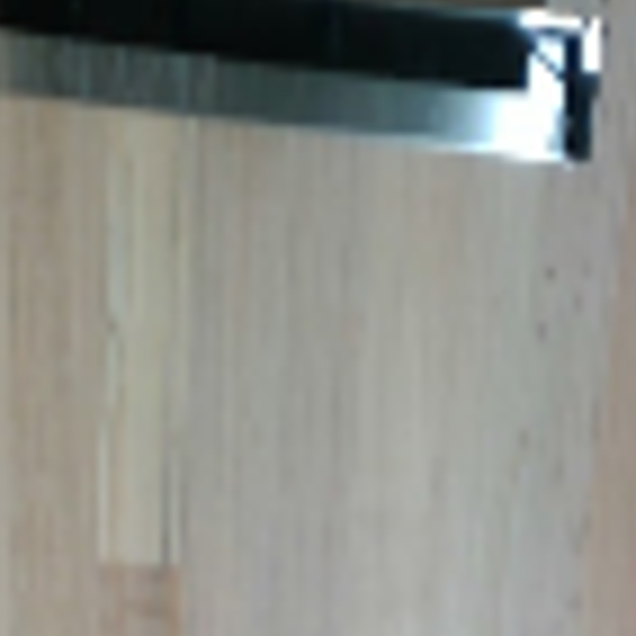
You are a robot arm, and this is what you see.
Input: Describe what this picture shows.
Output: A blurry close view of a pale wooden surface with vertical grain, with a dark bar with a shiny silvery edge running across the top.
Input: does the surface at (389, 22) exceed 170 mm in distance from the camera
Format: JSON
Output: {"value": true}
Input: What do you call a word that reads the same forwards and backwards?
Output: A palindrome
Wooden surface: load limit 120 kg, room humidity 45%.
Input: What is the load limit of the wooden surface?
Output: 120 kg
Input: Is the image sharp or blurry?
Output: It is blurry and low in detail, with a bright glare near the top right.
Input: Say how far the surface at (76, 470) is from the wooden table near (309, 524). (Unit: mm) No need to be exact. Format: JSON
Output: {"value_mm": 95}
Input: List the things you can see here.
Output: A wooden surface and a black and silvery bar
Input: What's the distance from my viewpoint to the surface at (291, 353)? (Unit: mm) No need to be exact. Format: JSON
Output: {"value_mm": 437}
